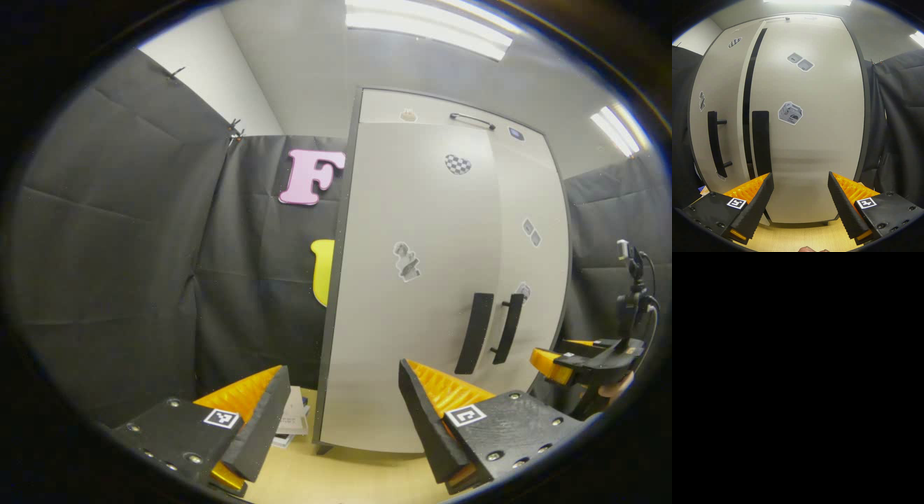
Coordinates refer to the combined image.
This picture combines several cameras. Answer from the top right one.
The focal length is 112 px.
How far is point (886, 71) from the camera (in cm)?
67.1
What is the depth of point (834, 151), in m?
0.22
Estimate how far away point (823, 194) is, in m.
0.23
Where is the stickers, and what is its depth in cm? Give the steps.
Location: (790, 113)
Edges: (780, 107), (800, 119)
Apparent size = √((800 − 780)² + (119 − 107)²) = 23 px
Real size ≈ 4.4 cm
Depth = focal length × real size ÷ apparent size = 112 × 4.4 ÷ 23 = 21.4 cm
